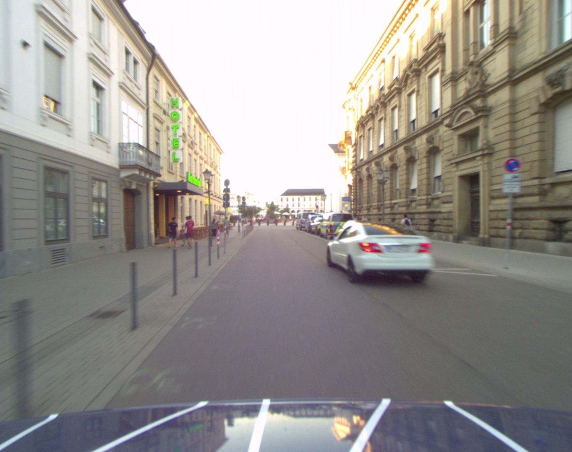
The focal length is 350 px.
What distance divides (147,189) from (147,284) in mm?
11743

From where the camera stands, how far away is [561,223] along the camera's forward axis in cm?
1388

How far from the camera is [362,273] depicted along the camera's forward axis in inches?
282

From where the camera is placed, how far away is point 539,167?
47.4 ft

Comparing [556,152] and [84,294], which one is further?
[556,152]

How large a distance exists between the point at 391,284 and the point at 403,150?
2398 cm

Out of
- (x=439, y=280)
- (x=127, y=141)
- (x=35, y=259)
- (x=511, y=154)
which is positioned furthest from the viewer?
(x=127, y=141)

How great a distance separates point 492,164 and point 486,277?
9.19m

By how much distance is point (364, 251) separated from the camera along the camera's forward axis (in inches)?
283

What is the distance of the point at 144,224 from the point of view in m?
19.1

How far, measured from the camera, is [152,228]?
2019 centimetres

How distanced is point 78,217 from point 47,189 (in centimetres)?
133

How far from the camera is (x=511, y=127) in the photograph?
15701 millimetres

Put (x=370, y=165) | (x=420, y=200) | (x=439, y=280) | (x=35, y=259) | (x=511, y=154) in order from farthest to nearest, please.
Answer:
(x=370, y=165) → (x=420, y=200) → (x=511, y=154) → (x=35, y=259) → (x=439, y=280)

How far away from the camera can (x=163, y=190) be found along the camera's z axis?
67.9ft

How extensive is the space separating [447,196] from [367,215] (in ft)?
56.3

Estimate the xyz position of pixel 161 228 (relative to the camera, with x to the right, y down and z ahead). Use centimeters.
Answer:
(-845, 18, 2328)

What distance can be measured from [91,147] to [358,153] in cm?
3350

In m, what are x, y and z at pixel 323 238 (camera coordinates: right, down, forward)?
(2.70, 0.96, 26.67)

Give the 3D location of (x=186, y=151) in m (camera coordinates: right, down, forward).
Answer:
(-8.31, -6.10, 28.62)

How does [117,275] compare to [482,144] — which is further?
[482,144]

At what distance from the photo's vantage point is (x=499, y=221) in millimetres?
16510

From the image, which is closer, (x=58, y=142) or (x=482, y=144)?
(x=58, y=142)
